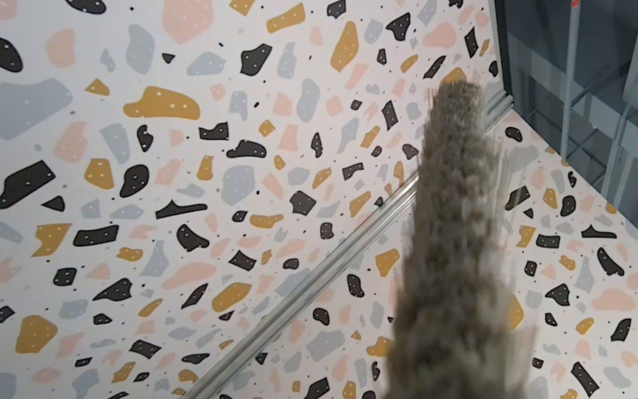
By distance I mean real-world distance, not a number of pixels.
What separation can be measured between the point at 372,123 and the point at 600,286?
475 millimetres

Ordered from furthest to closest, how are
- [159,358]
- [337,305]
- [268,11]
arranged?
[337,305] > [159,358] > [268,11]

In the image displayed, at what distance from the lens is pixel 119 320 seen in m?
0.724

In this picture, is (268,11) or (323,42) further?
(323,42)

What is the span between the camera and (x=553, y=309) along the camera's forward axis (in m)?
0.761

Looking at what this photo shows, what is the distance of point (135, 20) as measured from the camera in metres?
0.506

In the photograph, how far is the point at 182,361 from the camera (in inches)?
33.79

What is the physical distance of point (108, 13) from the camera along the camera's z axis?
492 mm

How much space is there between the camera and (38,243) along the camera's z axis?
0.594 metres

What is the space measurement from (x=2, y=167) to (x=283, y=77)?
28.2 centimetres

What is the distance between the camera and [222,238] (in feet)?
2.421

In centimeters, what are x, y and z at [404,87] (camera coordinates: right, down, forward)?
(13.8, -16.1, 74.9)

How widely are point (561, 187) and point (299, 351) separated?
0.570m

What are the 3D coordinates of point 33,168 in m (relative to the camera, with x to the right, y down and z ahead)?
(-0.258, -0.024, 0.542)

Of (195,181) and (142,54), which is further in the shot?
(195,181)

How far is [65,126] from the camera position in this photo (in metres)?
0.534

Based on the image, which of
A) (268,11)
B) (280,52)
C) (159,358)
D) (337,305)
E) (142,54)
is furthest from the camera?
(337,305)

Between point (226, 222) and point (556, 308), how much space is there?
1.818ft

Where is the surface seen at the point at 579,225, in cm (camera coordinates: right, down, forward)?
(48.0, 4.4, 79.9)

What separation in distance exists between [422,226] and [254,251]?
71.5 centimetres

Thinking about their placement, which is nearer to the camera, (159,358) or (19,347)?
(19,347)

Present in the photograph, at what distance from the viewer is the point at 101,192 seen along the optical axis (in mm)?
596

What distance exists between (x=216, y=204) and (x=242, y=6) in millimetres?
251
